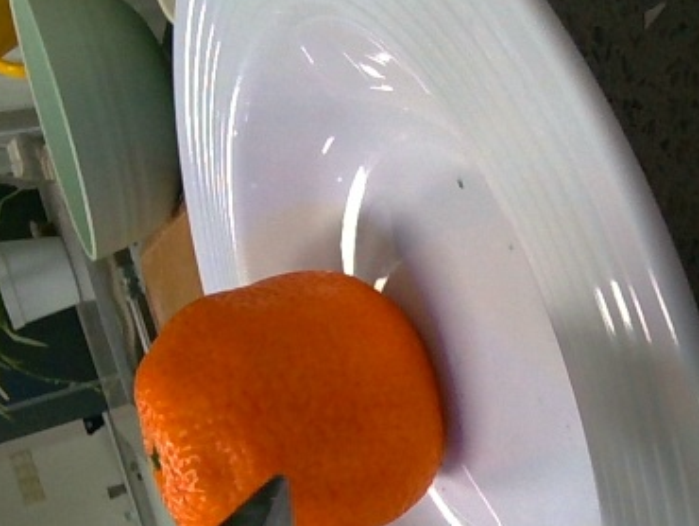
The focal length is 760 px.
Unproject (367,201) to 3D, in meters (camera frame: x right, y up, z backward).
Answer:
(0.005, 0.015, -0.187)

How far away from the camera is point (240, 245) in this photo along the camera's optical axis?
218 mm

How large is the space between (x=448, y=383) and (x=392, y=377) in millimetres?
17

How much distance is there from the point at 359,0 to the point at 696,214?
58 mm

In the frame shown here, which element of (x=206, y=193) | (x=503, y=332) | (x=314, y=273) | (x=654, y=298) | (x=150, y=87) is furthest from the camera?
(x=150, y=87)

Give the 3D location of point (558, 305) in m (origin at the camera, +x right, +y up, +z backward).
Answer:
(0.024, -0.005, -0.086)

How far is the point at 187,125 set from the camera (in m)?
0.217

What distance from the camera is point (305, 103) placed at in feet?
0.569

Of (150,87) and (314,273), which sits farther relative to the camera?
(150,87)

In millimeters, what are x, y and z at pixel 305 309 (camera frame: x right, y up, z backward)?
(-10, -11, -172)

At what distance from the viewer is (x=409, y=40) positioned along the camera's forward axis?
4.04 inches

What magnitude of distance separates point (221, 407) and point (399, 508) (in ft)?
0.161

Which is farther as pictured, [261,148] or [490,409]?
[261,148]

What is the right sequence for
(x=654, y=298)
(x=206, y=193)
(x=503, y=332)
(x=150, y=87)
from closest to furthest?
(x=654, y=298) → (x=503, y=332) → (x=206, y=193) → (x=150, y=87)

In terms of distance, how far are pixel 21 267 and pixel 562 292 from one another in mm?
1530

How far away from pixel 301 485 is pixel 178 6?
0.376 ft

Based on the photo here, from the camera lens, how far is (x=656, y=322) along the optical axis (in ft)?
0.223

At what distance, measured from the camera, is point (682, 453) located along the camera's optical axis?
0.069 metres

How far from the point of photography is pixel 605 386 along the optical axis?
3.13 inches

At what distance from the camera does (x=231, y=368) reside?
160 mm

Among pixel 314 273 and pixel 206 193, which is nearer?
pixel 314 273

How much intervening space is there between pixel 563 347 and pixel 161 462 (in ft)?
0.360

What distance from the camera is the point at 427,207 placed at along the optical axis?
0.164 meters
